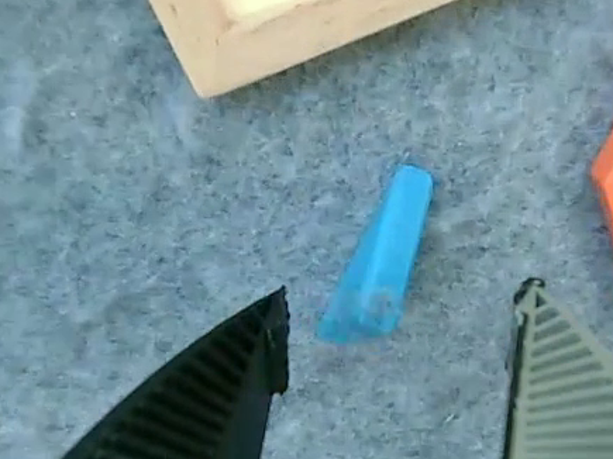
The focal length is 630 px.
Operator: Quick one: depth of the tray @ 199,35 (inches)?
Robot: 4.4
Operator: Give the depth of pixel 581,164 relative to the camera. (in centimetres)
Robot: 13.2
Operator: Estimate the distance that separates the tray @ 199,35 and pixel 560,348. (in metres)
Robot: 0.080
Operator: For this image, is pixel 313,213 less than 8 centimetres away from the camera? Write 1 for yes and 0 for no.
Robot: 0
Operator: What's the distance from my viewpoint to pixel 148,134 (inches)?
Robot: 5.1
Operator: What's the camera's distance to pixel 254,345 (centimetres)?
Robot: 11.3
